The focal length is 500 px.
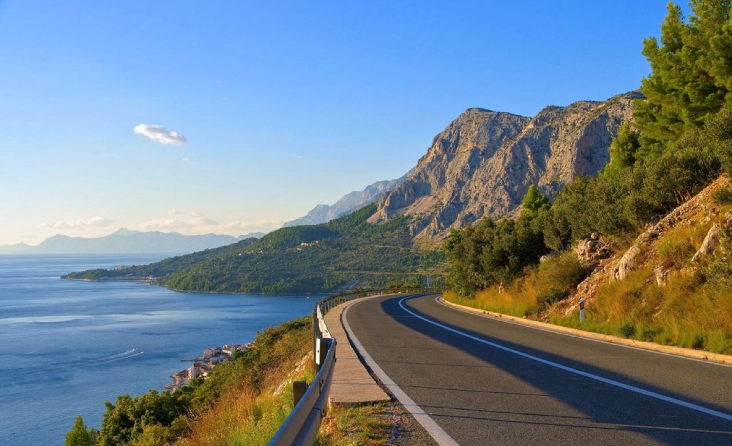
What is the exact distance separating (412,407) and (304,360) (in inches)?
299

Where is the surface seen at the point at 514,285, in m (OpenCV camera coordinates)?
(7.18, 3.01, 24.39)

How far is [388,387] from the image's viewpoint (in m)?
6.98

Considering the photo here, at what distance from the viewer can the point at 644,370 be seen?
782cm

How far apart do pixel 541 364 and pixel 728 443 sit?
179 inches

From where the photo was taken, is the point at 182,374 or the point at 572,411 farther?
the point at 182,374

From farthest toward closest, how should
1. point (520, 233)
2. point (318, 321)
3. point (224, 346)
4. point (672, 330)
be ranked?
point (224, 346), point (520, 233), point (318, 321), point (672, 330)

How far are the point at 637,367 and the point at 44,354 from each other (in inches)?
2302

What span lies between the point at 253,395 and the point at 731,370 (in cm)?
821

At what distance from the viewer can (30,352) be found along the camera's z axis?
52438mm

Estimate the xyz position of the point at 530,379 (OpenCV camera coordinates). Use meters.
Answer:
(2.38, 2.27, 7.29)

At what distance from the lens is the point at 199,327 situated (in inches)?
2886

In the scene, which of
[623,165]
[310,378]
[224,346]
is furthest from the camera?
[224,346]

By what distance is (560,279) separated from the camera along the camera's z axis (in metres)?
17.8

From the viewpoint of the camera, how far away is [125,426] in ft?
55.0

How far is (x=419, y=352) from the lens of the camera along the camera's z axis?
1054 cm

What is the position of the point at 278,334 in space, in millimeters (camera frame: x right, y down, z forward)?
(-4397, 5586, 25266)

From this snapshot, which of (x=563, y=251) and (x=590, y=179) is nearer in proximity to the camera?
(x=563, y=251)

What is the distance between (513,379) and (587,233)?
14568mm

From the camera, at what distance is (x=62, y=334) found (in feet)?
212

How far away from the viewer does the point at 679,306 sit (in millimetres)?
11234

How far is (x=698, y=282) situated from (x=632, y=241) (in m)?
5.67

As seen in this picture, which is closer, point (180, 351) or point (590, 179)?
point (590, 179)
